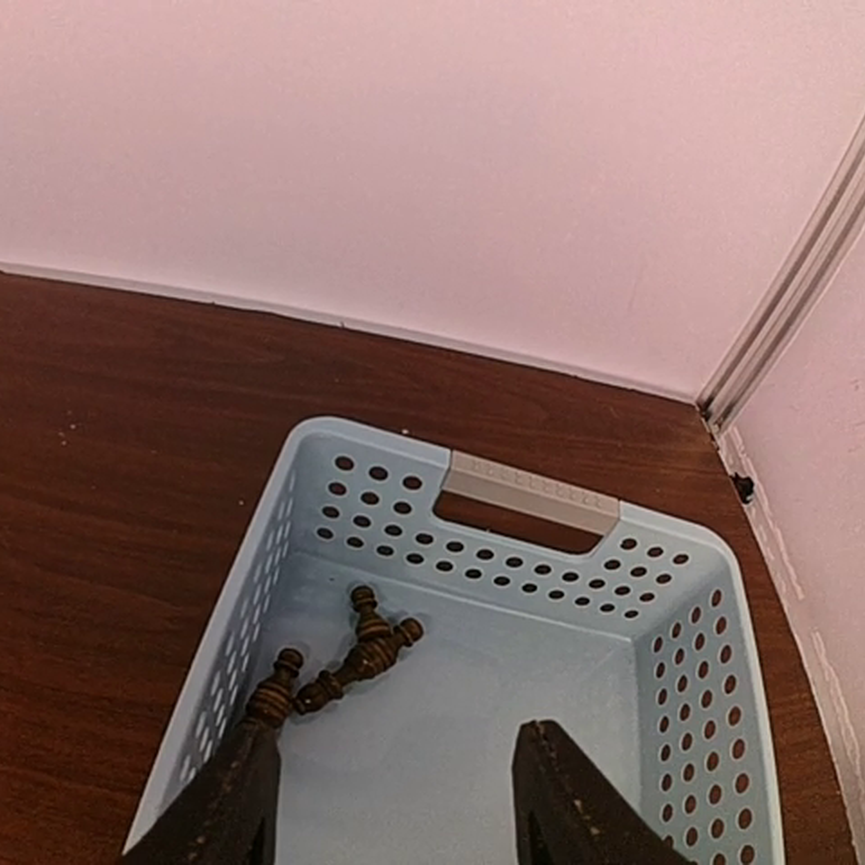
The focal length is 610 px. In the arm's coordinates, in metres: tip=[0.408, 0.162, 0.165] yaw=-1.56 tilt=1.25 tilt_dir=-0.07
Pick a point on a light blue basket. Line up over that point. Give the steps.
Light blue basket: pixel (624, 640)
Spot straight below the gripper: (310, 858)
Offset right in the picture ~ 0.160 m
Offset up in the picture ~ 0.109 m
Picture right, in the arm's axes = (cos(yaw), sin(yaw)) = (cos(-1.56), sin(-1.56)) = (0.011, -1.000)
Picture up, in the arm's axes = (-sin(yaw), cos(yaw)) = (1.000, 0.011)
Move = offset right * picture right + offset up * picture up = 0.160 * (0.011, -1.000) + 0.109 * (1.000, 0.011) = (0.111, -0.159) m
Goal = tip + move = (0.408, 0.162) + (0.111, -0.159) = (0.519, 0.003) m
Distance to move = sqrt(0.111**2 + (-0.159)**2) = 0.194 m
Lined up before the move (within 0.02 m)? 0.194 >= 0.02, so no
